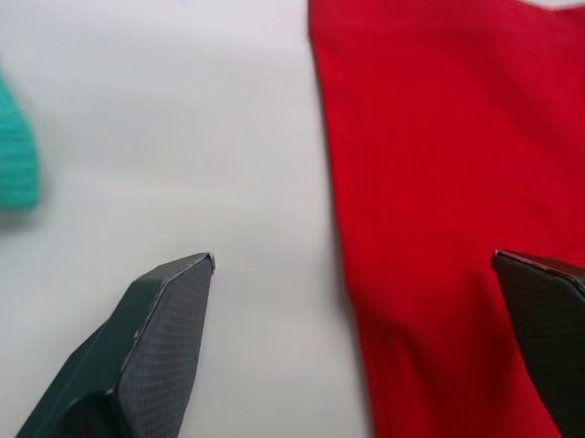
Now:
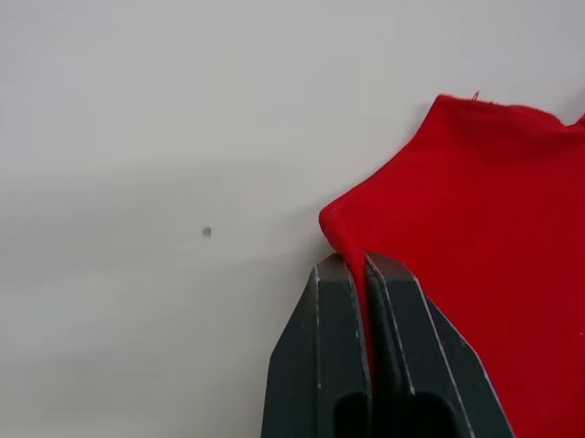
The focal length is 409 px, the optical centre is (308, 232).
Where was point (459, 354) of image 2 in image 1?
on the gripper
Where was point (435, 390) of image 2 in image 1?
on the gripper
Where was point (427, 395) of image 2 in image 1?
on the gripper
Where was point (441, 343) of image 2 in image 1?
on the gripper
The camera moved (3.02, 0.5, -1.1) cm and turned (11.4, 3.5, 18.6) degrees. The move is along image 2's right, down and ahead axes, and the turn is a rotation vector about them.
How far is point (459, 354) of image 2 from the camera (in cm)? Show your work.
Same point in image 1: it moves with the camera, so can't triangulate
Depth ≈ 6.2 cm
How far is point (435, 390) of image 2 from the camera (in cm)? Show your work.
Same point in image 1: it moves with the camera, so can't triangulate
Depth ≈ 5.6 cm
